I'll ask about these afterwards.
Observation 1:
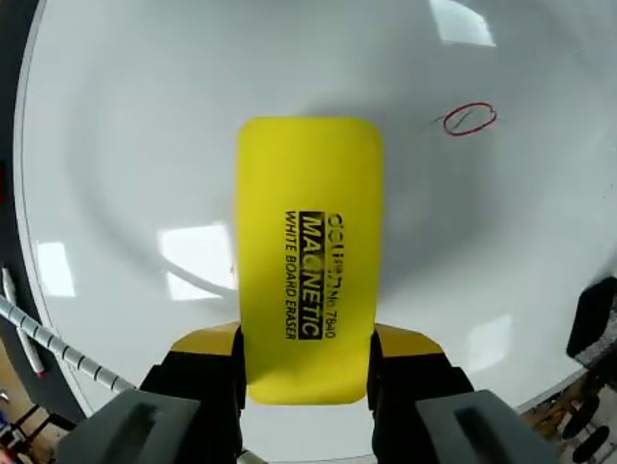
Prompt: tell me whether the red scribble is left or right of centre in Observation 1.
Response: right

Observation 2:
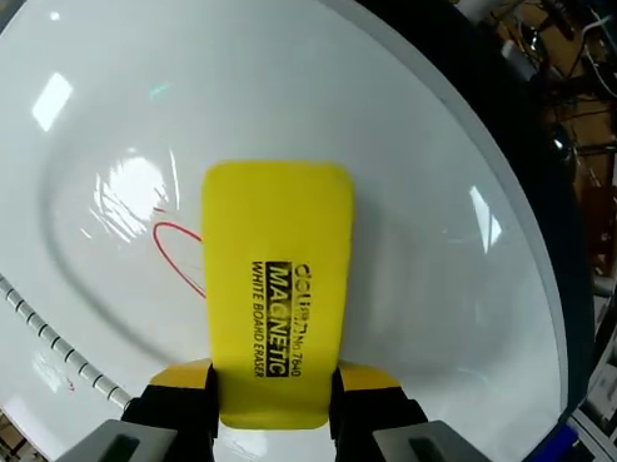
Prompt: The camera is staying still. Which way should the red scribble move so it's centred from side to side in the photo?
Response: right

